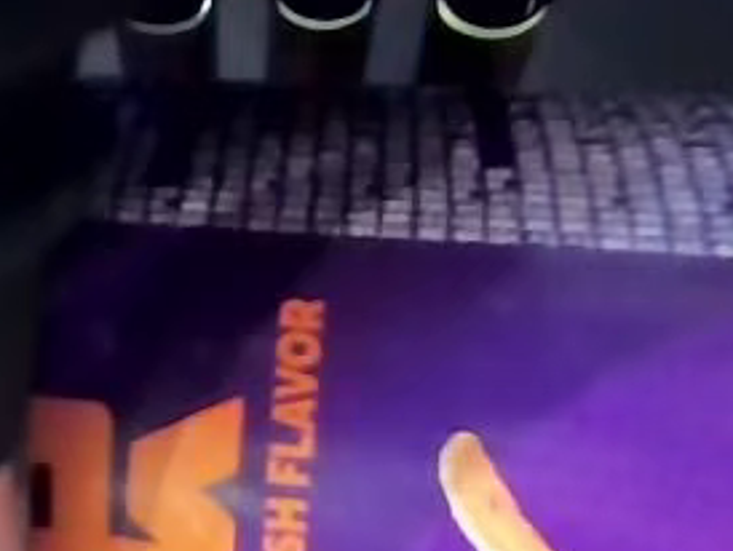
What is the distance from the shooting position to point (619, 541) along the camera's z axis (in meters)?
0.078

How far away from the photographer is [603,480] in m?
0.077

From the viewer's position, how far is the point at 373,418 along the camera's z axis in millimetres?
75

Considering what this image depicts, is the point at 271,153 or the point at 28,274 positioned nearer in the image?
the point at 28,274

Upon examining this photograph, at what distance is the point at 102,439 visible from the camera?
0.236 feet

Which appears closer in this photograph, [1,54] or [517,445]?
[1,54]

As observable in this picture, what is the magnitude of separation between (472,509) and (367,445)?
0.036 ft

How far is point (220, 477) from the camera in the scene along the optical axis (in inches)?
2.90

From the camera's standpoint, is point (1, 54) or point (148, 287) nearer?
point (1, 54)

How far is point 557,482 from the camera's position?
3.02 inches

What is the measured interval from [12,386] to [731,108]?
0.263ft

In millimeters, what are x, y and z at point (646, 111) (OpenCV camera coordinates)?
(28, -17, 96)

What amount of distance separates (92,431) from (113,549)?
0.012 metres

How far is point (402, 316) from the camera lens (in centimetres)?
7.6

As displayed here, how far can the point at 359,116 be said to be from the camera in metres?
0.090

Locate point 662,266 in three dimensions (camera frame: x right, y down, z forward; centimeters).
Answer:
(2.5, -0.1, 8.0)

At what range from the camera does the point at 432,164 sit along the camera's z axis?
8.6 centimetres

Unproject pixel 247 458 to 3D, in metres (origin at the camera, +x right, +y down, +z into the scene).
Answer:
(-0.011, 0.017, 0.074)

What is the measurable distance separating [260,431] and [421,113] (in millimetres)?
39

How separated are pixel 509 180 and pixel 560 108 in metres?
0.014

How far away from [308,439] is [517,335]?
0.067ft
